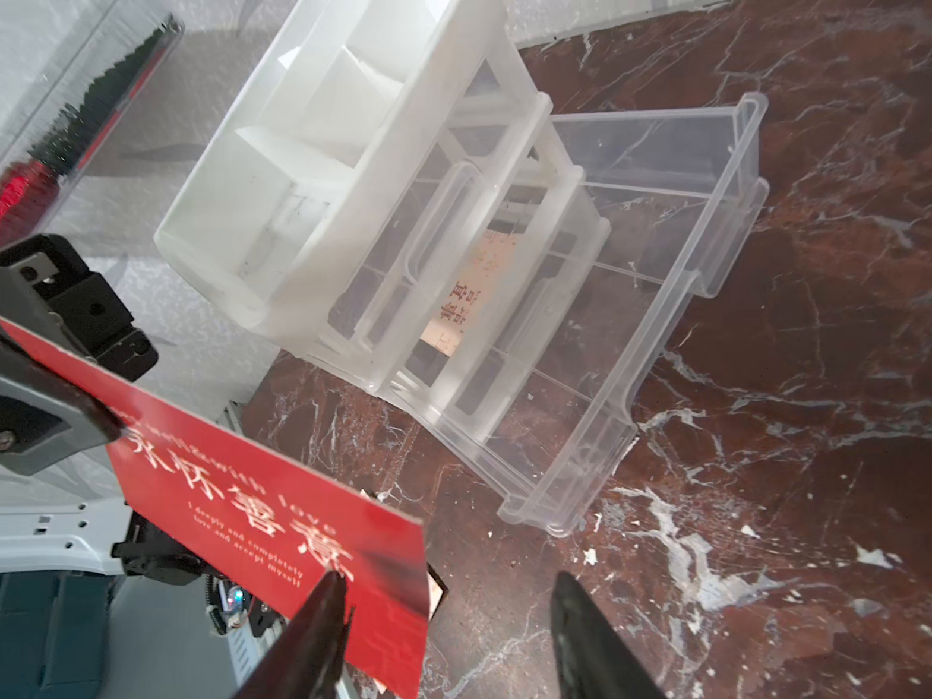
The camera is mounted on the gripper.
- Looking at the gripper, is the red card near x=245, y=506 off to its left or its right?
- Left
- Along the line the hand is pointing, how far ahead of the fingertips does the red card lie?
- 2.4 cm
